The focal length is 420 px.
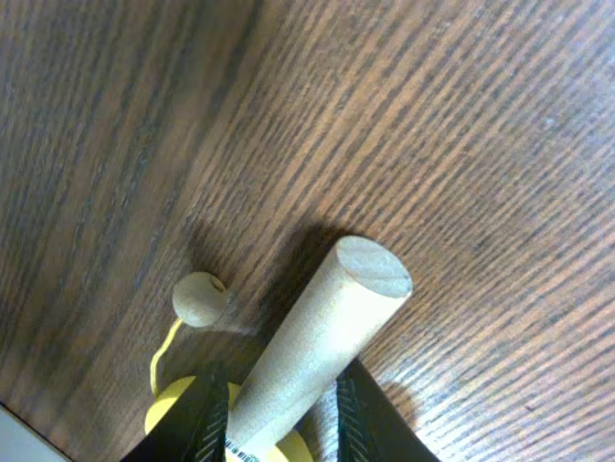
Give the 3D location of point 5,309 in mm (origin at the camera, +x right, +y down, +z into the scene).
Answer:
(-98, 26, 127)

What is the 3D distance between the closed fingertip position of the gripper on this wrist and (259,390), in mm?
6

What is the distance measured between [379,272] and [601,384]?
49 millimetres

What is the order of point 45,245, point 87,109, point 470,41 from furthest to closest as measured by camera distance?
point 45,245 > point 87,109 > point 470,41

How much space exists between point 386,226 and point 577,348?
0.137 ft

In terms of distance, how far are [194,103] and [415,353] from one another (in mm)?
70

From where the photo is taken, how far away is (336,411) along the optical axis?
0.105 metres

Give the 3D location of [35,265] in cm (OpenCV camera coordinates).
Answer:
(-7.9, 1.0, 11.4)

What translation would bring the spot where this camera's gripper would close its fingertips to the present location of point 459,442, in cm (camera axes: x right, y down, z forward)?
(4.3, 1.4, 0.3)

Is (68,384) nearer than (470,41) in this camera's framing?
No

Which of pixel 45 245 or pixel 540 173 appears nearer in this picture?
pixel 540 173

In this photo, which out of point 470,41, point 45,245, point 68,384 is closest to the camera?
point 470,41

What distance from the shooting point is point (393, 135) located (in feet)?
0.246

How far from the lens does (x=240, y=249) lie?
93mm

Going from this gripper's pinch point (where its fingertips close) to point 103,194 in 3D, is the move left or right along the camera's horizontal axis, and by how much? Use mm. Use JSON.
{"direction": "left", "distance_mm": 41}

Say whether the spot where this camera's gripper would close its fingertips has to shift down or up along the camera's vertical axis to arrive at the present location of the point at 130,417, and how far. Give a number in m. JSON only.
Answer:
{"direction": "down", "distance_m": 0.026}

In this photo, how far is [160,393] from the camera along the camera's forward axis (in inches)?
4.70

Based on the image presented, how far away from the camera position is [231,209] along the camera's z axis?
0.294 feet

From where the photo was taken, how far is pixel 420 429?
10.0 cm

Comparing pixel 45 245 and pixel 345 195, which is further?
pixel 45 245

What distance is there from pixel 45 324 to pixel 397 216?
0.113 metres

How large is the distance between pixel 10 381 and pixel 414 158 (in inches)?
6.27

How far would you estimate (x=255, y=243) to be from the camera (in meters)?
0.091

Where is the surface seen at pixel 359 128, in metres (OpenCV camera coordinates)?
(0.009, -0.018, 0.076)

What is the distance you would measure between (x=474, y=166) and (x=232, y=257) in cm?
5.3

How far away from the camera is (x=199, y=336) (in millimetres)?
107

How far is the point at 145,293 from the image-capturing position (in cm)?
10.6
